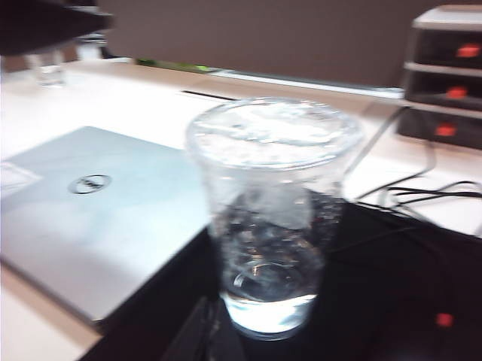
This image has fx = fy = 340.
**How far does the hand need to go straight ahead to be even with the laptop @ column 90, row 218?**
~0.202 meters

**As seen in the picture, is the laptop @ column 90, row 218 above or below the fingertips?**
above

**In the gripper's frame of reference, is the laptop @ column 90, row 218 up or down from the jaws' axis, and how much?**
down: 0.127 meters

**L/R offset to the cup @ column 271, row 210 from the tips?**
right: 0.020 meters

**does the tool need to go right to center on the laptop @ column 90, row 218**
no

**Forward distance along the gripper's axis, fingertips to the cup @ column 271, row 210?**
~0.071 meters

